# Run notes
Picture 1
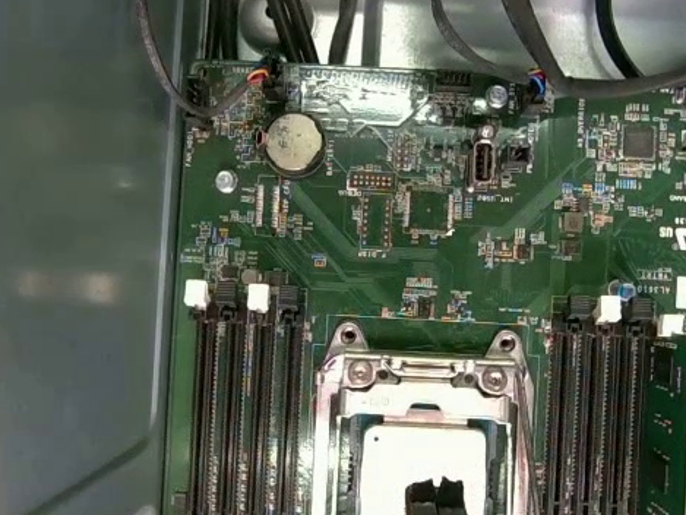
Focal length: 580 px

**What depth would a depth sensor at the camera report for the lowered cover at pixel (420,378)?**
19.6 centimetres.

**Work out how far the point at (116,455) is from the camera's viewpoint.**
The depth is 17.2 centimetres.

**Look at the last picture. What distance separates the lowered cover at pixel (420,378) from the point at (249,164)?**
Around 9.6 centimetres.

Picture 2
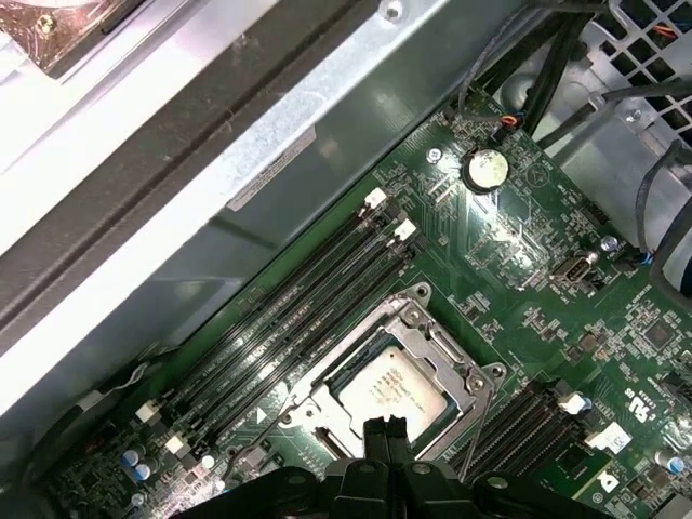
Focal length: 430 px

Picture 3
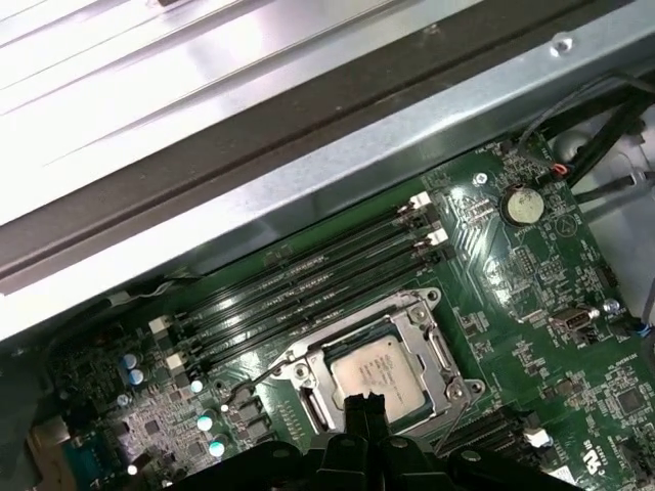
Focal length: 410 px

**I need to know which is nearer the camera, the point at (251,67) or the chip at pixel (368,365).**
The closer one is the chip at pixel (368,365).

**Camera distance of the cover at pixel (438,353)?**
21.4 centimetres or so.

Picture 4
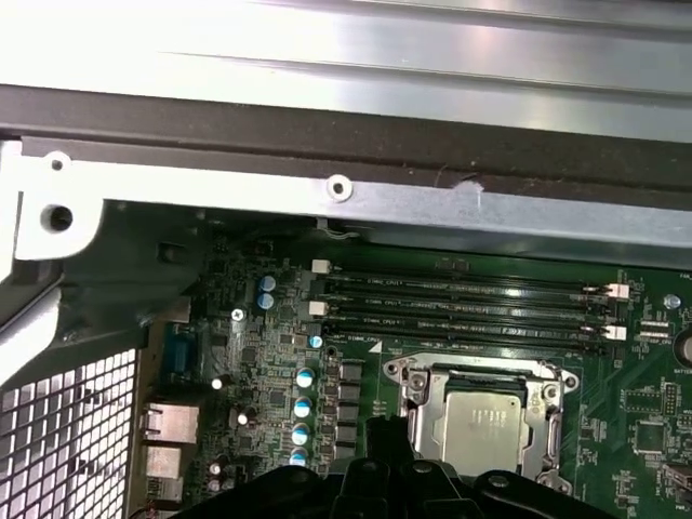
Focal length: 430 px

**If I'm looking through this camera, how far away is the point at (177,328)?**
About 21.8 centimetres.

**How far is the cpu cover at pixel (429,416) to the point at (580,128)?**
Somewhere around 18.7 centimetres.

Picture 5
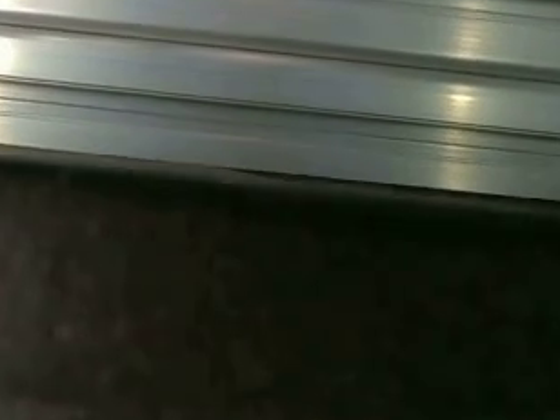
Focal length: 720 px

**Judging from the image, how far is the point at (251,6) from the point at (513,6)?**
My estimate is 7.6 centimetres.

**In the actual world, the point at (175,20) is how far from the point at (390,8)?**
It's about 6.3 centimetres.

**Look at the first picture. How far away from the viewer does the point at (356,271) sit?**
It's about 20.5 centimetres away.

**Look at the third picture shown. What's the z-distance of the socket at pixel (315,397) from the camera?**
It's 21.5 centimetres away.

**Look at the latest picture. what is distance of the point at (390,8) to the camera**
Its depth is about 21.2 centimetres.

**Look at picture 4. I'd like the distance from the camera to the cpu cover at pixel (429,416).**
Maybe 21.6 centimetres.

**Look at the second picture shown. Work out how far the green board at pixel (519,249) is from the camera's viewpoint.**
Depth: 21.8 centimetres.

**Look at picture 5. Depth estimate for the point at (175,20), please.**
About 20.9 centimetres.

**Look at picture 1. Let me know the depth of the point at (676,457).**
Approximately 16.9 centimetres.

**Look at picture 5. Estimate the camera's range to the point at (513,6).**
It's about 21.5 centimetres away.

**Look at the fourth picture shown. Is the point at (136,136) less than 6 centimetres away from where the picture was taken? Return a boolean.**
false

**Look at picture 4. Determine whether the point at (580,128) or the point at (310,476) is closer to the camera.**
The closer one is the point at (310,476).

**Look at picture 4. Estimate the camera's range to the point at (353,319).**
About 22.2 centimetres from the camera.

